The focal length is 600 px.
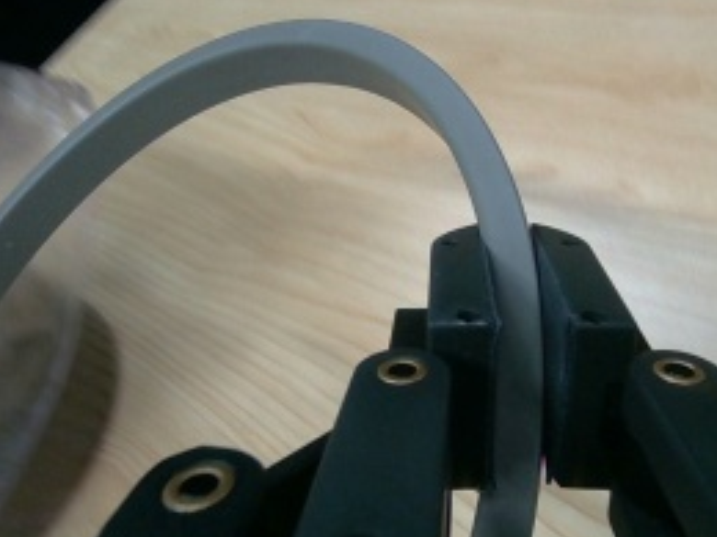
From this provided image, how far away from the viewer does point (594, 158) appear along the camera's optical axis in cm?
25.4

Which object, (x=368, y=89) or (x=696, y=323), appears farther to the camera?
(x=696, y=323)

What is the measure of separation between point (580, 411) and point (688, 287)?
15.8cm

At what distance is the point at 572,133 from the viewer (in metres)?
0.267

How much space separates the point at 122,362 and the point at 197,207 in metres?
0.101

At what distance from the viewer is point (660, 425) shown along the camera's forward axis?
0.059 m

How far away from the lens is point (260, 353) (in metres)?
0.294

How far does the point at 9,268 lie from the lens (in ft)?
0.645

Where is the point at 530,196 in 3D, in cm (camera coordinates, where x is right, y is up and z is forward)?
(7.8, 3.2, 26.1)

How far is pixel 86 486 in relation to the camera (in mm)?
305

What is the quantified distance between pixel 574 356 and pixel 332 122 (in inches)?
12.24

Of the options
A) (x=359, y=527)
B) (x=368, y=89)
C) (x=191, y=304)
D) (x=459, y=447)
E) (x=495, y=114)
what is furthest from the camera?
(x=191, y=304)

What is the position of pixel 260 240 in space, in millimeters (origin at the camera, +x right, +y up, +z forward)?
(-52, 15, 339)

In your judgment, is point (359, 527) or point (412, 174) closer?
point (359, 527)

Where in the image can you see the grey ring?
(277, 50)

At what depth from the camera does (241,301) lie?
1.051 ft

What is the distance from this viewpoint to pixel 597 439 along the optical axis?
7.5cm

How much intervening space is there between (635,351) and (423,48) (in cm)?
32.3
